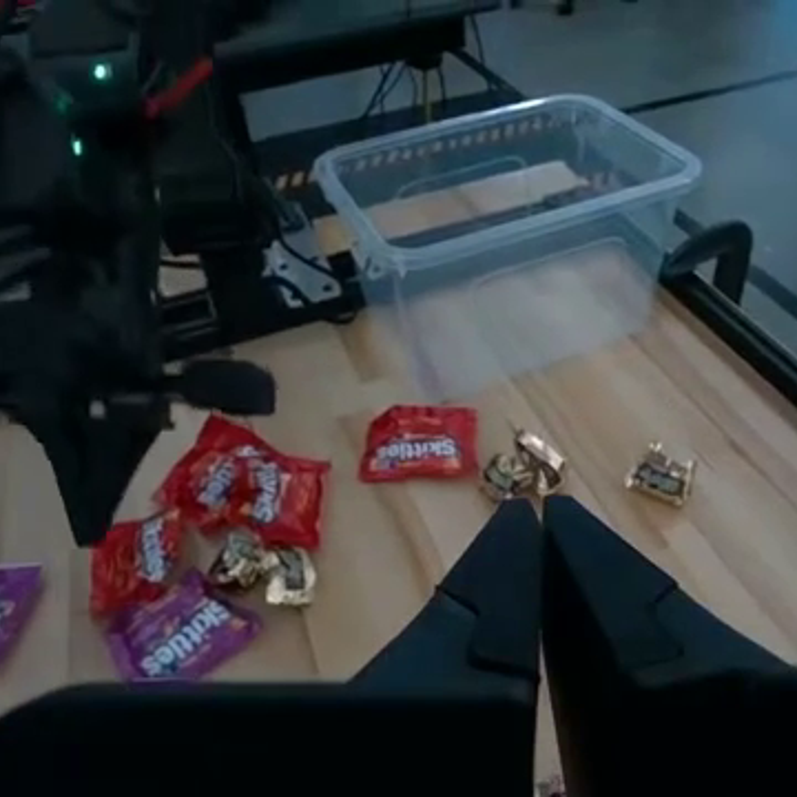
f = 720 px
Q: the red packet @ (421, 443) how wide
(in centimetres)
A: ~8.0 cm
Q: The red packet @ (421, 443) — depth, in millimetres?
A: ~527 mm
